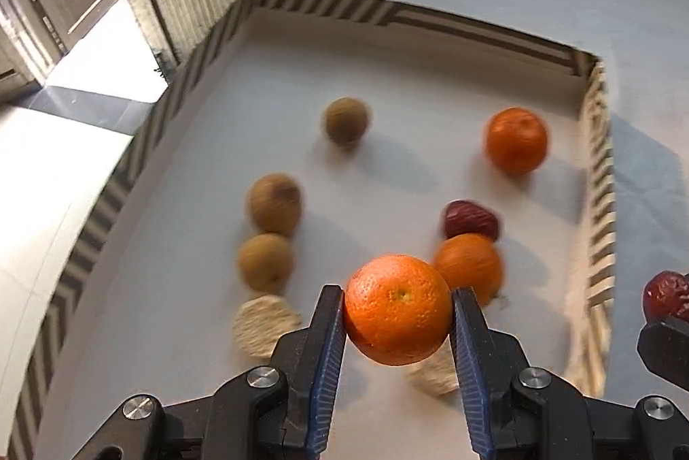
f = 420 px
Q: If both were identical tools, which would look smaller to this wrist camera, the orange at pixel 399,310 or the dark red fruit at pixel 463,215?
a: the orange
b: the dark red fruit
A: b
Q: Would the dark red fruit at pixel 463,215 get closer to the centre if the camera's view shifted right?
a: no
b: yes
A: b
